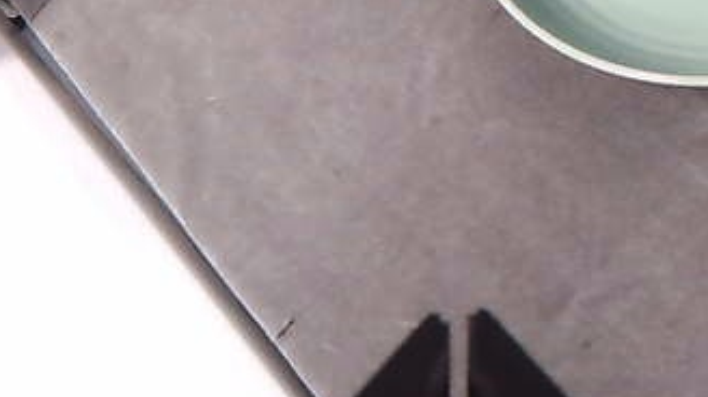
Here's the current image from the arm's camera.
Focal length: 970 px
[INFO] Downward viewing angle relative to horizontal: 57 deg
